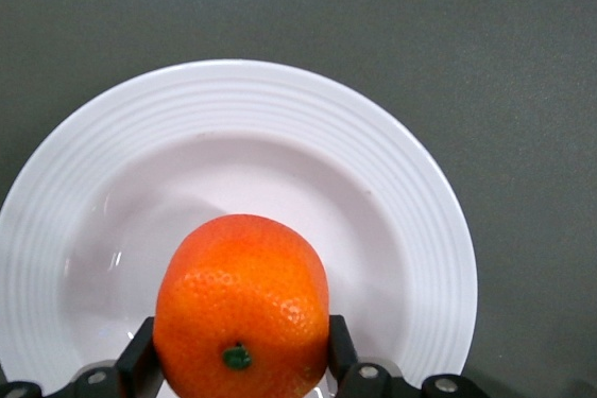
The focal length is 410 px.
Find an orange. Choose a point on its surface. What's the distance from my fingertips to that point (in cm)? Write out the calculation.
Where the fingertips would meet: pixel (246, 353), depth ≈ 16.4 cm
Orange: pixel (242, 310), depth ≈ 12.0 cm
Forward = object depth − fingertip depth = 12.0 − 16.4 = -4.4 cm
Right of the fingertips ≈ 0.2 cm
Down from the fingertips ≈ -2.9 cm
Total distance = √(forward² + right² + down²) = √((-4.4)² + 0.2² + (-2.9)²) = 5.3 cm
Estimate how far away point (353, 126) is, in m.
0.180
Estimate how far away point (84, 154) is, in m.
0.186
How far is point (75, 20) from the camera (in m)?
0.192
